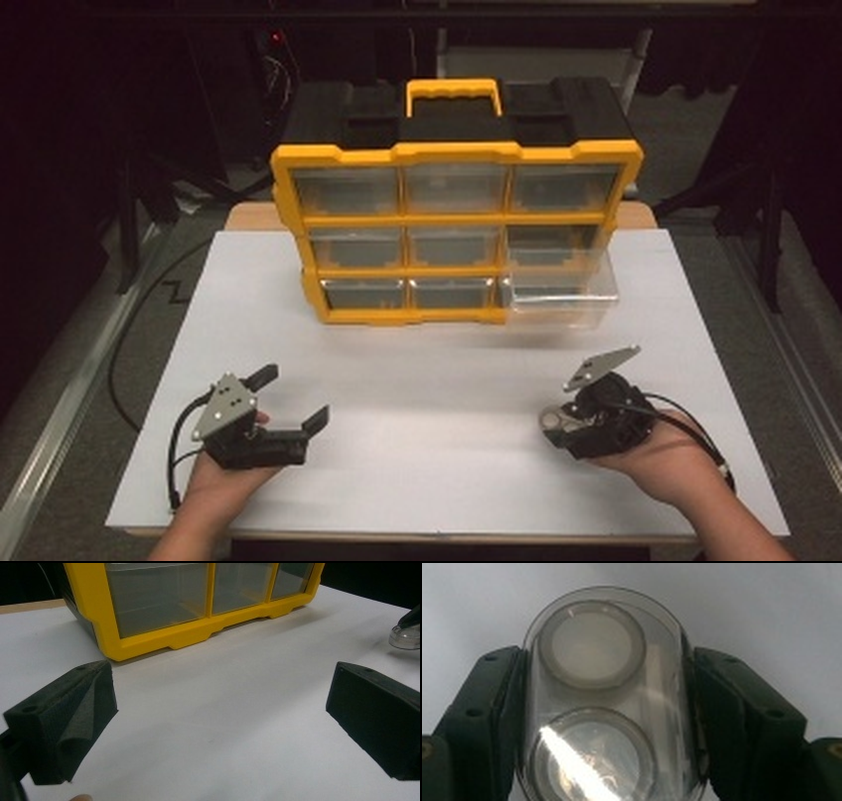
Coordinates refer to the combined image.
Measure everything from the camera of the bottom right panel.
camera to the surface at x=589, y=633 distance pls
(Unit: centimetres) Just the number.
8.6

Can you see whether the surface at x=814, y=596 or the surface at x=584, y=742 is farther from the camera?
surface at x=814, y=596

need distance the surface at x=751, y=683 to the surface at x=806, y=710
(Unit: centimetres) Just the number.
6.7

whats closer to the camera the surface at x=622, y=612 or the surface at x=806, y=710
surface at x=622, y=612

Please estimate how far the surface at x=722, y=619 lies from the surface at x=589, y=633. (Unit: centimetres) Just the number.
7.0

How far does the surface at x=751, y=683 lie from the point of view of this shot? (Unit: centimetres) Just the number.
8.4

Quick one: depth of the surface at x=722, y=619? (Unit: centimetres) Just the number.
14.4

